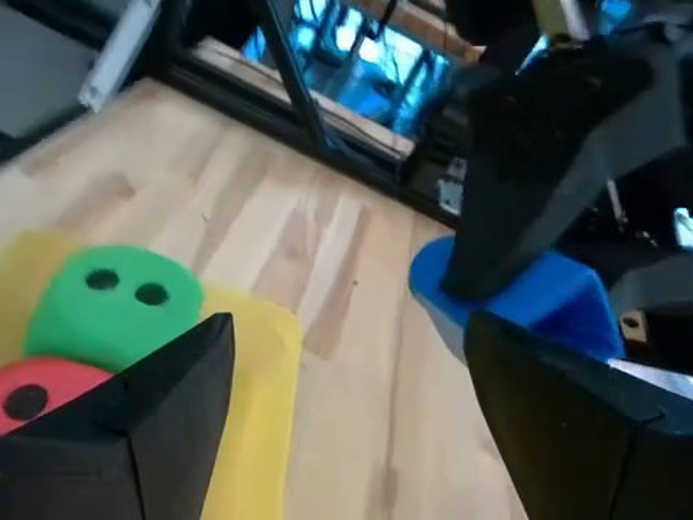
### From where this photo was taken, how far away is the spot at [331, 484], in cm?
About 31.8 centimeters.

### What depth would a depth sensor at the camera report for the spot at [633, 361], in cm?
The depth is 20.2 centimeters.

### For this image, is the camera closer to the spot at [446, 265] or not, when compared with the spot at [438, 344]?
Yes

### Depth estimate for the spot at [452, 431], please. Answer in cm.
I'd estimate 39.4 centimeters.

### how far is the spot at [331, 484] from the spot at [446, 265] in real life
Answer in cm.
Close to 23.4 centimeters.

### does the spot at [2, 344] sit further than 10 centimeters away from the lens
Yes

### Give me the direct distance from the spot at [2, 344] to the spot at [269, 341]. Answer in cm.
Around 15.2 centimeters, point to point.

